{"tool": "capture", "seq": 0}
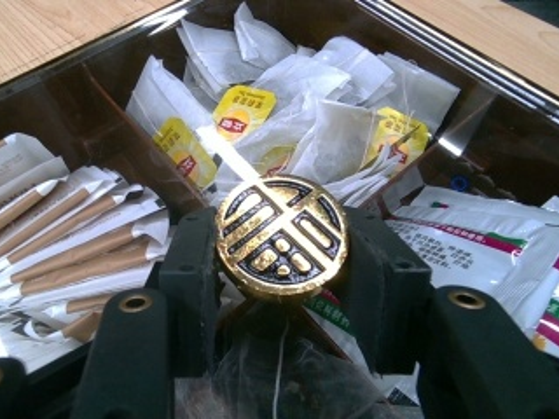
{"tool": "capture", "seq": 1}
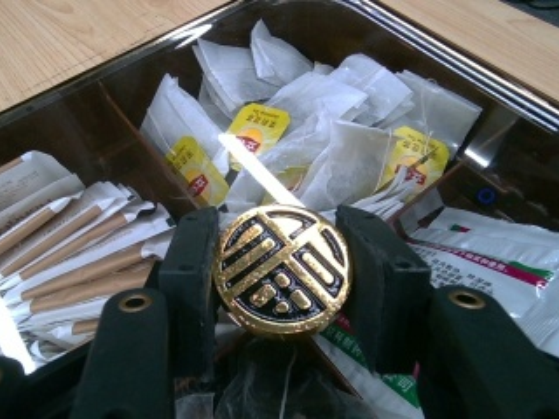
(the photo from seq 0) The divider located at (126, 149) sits 162 millimeters from the camera.
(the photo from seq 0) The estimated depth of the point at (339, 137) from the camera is 152 millimeters.
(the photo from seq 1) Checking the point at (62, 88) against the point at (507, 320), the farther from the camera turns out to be the point at (62, 88).
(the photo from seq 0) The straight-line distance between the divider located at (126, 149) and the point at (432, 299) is 138 millimeters.
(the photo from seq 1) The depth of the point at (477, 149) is 175 millimeters.
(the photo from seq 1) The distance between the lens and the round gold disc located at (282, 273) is 85 millimeters.
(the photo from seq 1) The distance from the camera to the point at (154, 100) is 171 millimeters.
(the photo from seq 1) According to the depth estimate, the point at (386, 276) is 73 millimeters from the camera.
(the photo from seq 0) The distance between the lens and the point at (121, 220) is 138 millimeters.
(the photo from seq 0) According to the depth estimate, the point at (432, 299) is 73 millimeters from the camera.
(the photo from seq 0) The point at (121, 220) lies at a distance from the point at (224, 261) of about 68 millimeters.
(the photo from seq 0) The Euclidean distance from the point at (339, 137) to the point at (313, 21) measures 86 millimeters.
